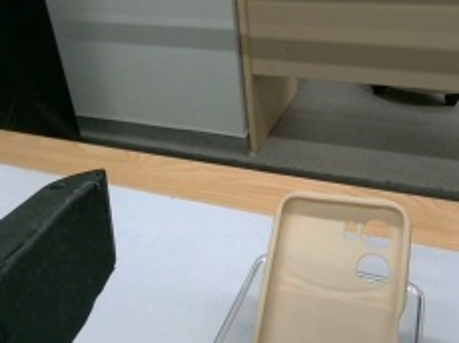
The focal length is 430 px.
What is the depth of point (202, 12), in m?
1.45
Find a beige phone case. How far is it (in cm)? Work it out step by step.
Location: (336, 278)
Endpoints: (262, 294), (401, 306)
Apparent size = √((401 - 262)² + (306 - 294)²) = 140 px
Real size ≈ 7.9 cm
Distance from the camera = focal length · real size / apparent size = 430 · 7.9 / 140 = 24.3 cm
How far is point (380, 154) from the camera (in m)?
1.64
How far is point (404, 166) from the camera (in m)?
1.57
